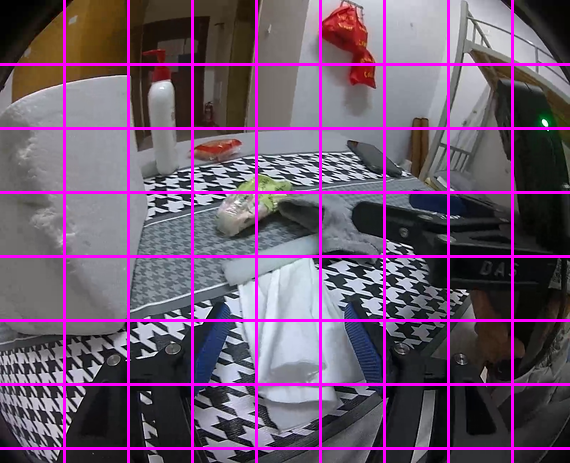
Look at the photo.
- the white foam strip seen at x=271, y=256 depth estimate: 181 millimeters
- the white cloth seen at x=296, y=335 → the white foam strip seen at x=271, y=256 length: 74 millimeters
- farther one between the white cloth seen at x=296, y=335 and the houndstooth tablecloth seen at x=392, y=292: the houndstooth tablecloth
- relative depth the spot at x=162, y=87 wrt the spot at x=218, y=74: -2142 millimeters
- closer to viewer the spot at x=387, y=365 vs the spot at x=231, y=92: the spot at x=387, y=365
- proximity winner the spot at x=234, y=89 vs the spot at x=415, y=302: the spot at x=415, y=302
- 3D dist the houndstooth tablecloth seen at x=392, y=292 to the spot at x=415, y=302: 25 millimeters
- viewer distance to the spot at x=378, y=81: 1188 millimeters
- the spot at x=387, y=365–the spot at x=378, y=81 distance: 1834 millimeters
